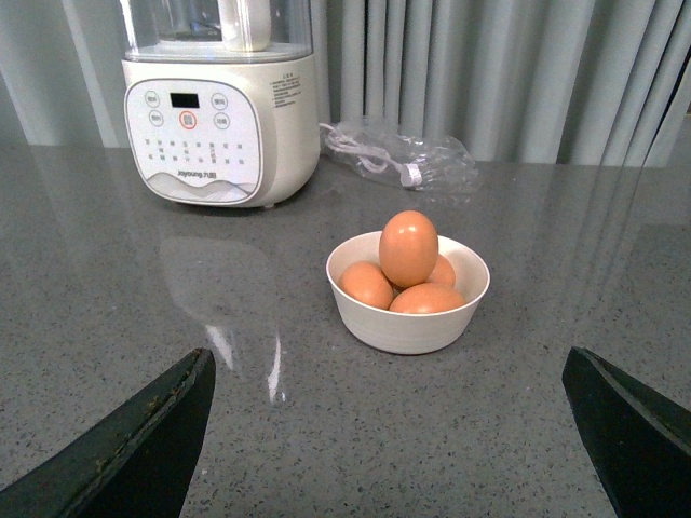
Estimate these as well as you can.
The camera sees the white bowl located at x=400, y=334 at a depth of 282 mm.
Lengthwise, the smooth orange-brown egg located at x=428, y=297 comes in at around 47 mm.
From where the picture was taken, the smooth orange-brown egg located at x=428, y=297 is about 289 mm away.
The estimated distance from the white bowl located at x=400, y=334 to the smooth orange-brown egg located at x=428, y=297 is 32 mm.
